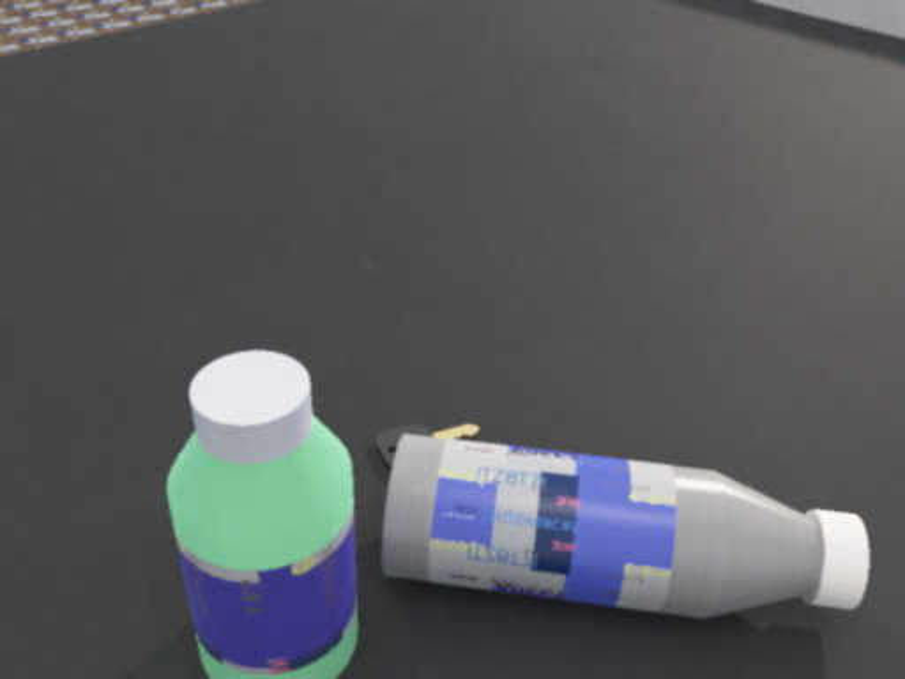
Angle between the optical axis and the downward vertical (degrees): 54
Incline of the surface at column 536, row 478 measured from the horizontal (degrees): 8
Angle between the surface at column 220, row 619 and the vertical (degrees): 0
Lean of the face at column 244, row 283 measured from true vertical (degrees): 90
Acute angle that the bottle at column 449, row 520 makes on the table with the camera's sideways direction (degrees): 8
